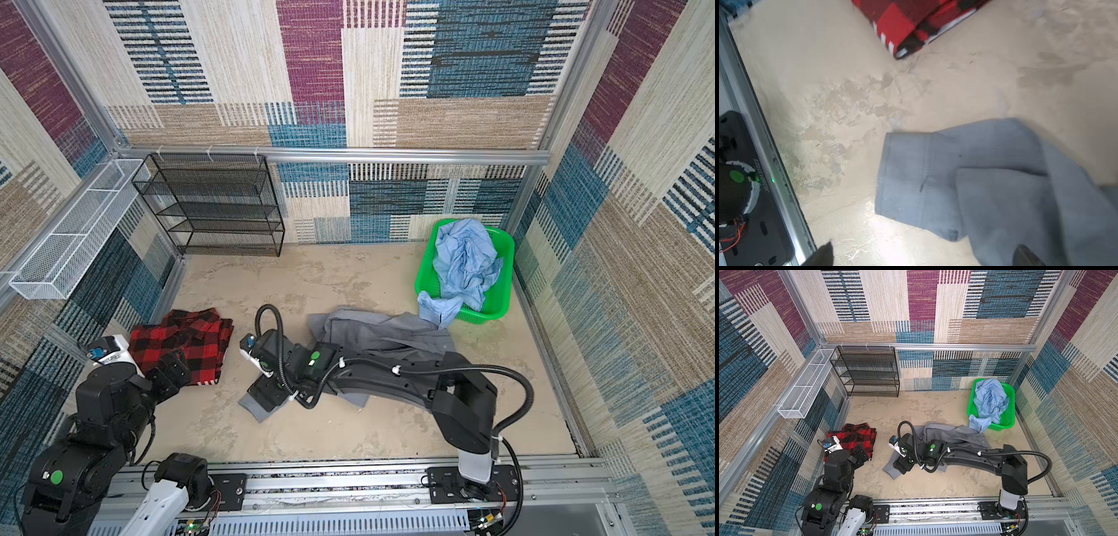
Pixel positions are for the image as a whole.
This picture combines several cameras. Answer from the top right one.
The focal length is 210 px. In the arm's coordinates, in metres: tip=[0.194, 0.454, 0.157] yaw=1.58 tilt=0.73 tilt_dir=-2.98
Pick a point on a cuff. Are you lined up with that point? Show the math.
Cuff: pixel (908, 177)
Spot straight below the gripper: (938, 227)
Offset right in the picture ≈ -0.026 m
Offset up in the picture ≈ 0.046 m
Picture right, in the arm's axes = (cos(yaw), sin(yaw)) = (cos(1.58), sin(1.58)) = (-0.009, 1.000)
Picture up, in the arm's axes = (-sin(yaw), cos(yaw)) = (-1.000, -0.009)
Move = offset right × picture right + offset up × picture up = -0.026 × (-0.009, 1.000) + 0.046 × (-1.000, -0.009) = (-0.046, -0.026) m
New position = tip + move = (0.194, 0.454) + (-0.046, -0.026) = (0.148, 0.428) m
Distance to move = √((-0.046)² + (-0.026)²) = 0.053 m
Lined up (within 0.02 m)? 0.053 ≥ 0.02, so no
